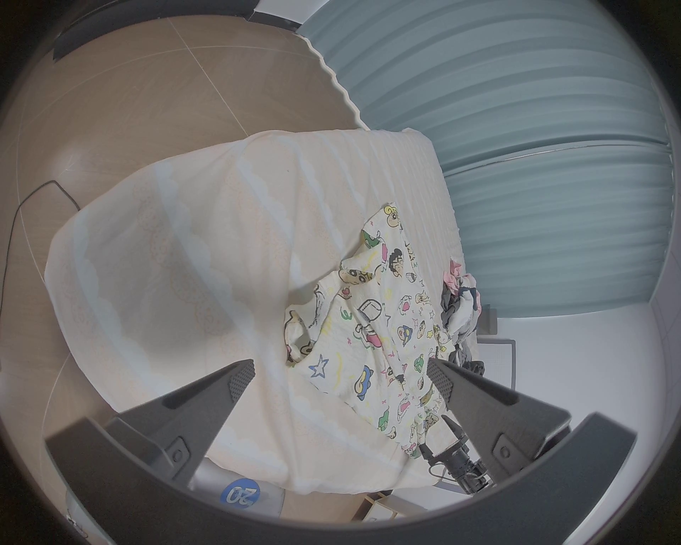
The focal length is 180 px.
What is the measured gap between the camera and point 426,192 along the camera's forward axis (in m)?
0.617

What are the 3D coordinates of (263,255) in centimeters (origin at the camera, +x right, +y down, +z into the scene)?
(-6.6, -1.5, 15.0)

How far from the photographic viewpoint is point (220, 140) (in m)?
0.480

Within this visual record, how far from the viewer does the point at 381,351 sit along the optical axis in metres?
0.217

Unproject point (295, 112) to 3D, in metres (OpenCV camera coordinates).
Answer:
(-0.226, -0.802, 0.728)

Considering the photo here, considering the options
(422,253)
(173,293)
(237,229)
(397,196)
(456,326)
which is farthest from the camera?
(456,326)

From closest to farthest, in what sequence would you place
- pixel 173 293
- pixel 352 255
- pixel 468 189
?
pixel 173 293, pixel 352 255, pixel 468 189

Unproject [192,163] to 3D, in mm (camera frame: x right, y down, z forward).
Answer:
(-122, -90, 112)

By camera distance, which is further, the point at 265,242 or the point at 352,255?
the point at 352,255

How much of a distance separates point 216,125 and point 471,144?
1453 millimetres

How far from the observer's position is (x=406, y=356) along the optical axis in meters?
0.339

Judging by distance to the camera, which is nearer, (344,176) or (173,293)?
(173,293)

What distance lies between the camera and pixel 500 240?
1.210 m

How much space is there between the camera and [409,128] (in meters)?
0.955

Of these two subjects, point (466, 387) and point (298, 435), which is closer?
point (466, 387)

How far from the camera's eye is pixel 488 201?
43.35 inches

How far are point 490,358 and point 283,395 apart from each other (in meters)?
2.099

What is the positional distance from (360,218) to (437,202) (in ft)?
2.135

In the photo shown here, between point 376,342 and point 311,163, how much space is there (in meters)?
0.236

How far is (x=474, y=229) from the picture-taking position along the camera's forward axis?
129.2 centimetres

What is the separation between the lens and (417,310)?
0.404 metres

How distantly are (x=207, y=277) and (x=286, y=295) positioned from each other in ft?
0.224

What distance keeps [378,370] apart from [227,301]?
0.200m
